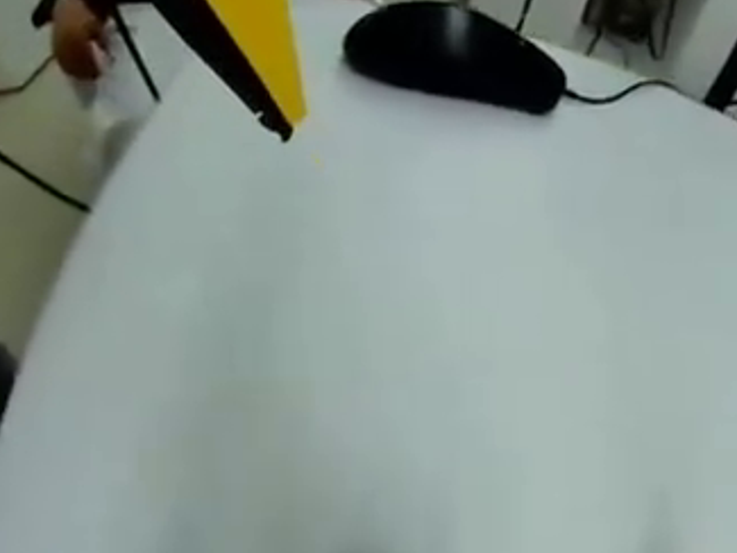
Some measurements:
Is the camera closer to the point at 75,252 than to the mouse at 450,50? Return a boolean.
True
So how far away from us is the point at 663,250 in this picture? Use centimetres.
18.5 cm
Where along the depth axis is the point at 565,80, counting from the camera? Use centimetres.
22.3 cm
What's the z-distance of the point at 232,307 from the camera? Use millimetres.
158 mm
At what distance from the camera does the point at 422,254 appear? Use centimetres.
17.3 cm
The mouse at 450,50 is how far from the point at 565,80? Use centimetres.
6.3 cm
